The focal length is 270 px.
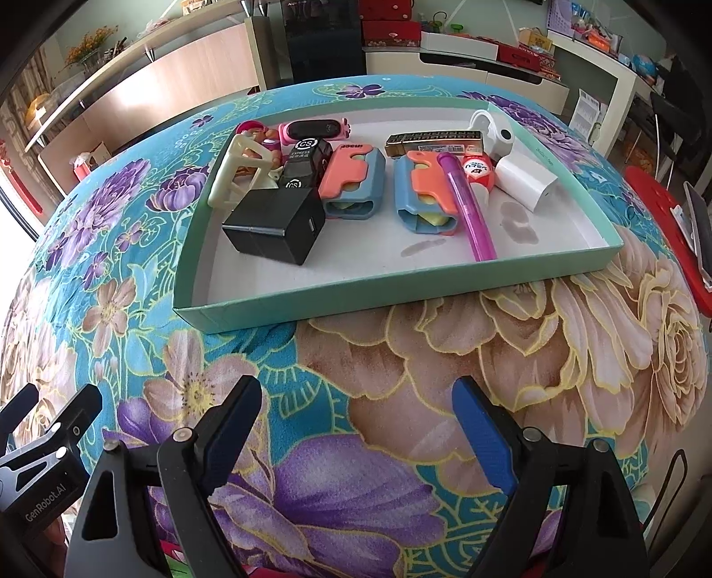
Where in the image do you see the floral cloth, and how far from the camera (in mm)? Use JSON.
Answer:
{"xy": [445, 355], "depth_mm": 129}

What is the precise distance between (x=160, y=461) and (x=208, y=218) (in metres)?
0.170

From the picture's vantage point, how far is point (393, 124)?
9.53 inches

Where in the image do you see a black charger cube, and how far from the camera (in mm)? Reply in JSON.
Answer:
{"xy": [276, 225], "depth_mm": 138}

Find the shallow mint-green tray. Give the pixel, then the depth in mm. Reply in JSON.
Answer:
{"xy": [400, 284], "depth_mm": 125}

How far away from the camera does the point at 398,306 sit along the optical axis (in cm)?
14.5

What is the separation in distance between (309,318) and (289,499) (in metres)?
0.093

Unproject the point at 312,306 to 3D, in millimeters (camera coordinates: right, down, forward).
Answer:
(-21, 0, 132)

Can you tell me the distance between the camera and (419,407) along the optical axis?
11.8cm

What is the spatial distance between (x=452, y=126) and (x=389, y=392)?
27.9 centimetres

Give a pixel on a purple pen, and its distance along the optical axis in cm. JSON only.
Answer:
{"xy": [467, 209], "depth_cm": 14.0}

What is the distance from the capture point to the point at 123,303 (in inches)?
6.36

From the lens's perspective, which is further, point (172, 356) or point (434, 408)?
point (172, 356)

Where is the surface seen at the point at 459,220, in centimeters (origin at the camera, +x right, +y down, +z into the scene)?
(7.0, -5.7, 16.7)

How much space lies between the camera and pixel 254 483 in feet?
0.341

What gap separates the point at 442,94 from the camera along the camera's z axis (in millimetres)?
287

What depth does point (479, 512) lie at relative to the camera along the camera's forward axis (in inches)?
3.58

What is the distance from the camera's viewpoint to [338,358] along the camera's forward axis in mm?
133

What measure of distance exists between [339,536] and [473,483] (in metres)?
0.066

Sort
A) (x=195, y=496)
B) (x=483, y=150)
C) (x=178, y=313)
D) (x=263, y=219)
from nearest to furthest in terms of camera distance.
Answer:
(x=195, y=496) < (x=178, y=313) < (x=263, y=219) < (x=483, y=150)

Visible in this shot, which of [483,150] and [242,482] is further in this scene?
[483,150]

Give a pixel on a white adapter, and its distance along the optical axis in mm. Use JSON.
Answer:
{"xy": [524, 182], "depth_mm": 157}
